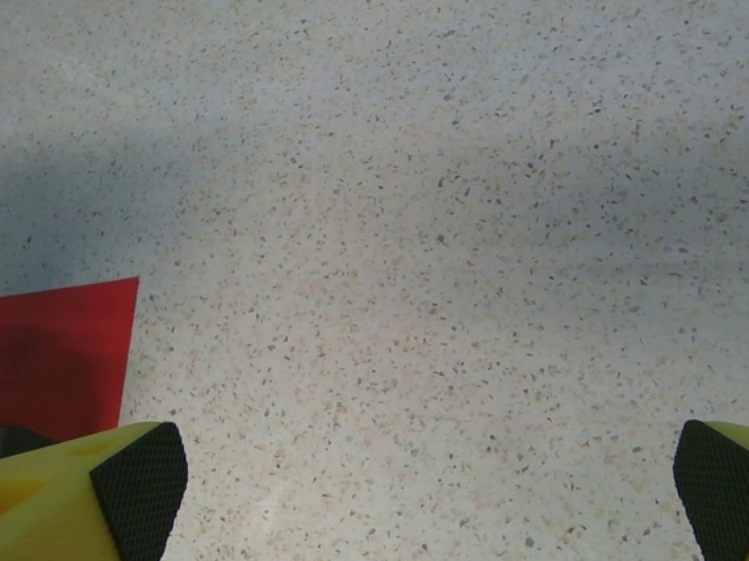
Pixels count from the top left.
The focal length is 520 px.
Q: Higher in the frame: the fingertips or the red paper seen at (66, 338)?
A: the red paper seen at (66, 338)
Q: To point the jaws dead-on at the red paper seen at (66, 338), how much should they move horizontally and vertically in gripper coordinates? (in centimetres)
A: 23.7 to the left and 12.4 down
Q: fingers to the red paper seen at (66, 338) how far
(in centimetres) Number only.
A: 33.8
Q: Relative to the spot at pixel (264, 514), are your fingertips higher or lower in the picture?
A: higher
